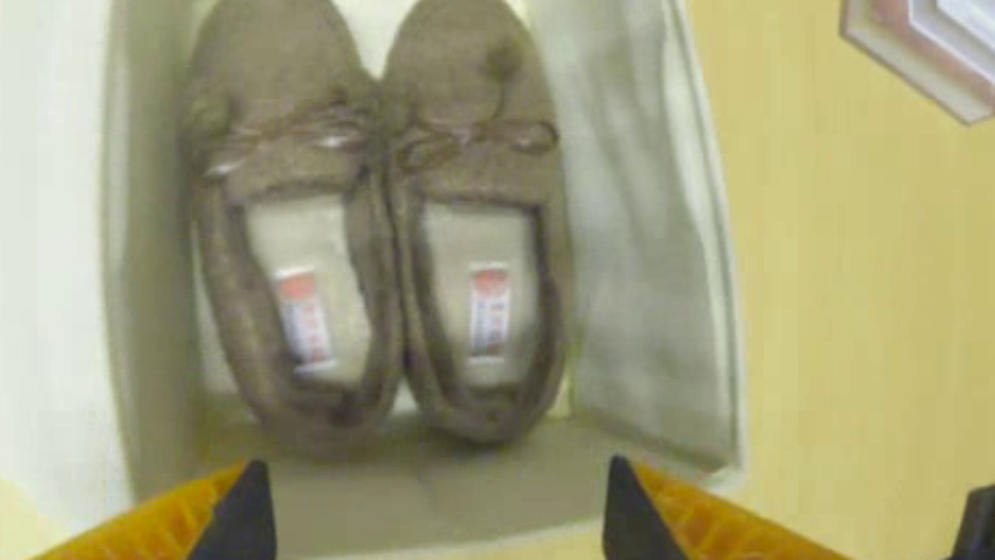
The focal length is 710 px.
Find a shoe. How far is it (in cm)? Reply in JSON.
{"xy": [476, 182], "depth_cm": 28.8}
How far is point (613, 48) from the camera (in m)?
0.277
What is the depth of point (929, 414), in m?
0.439
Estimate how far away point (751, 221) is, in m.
0.428
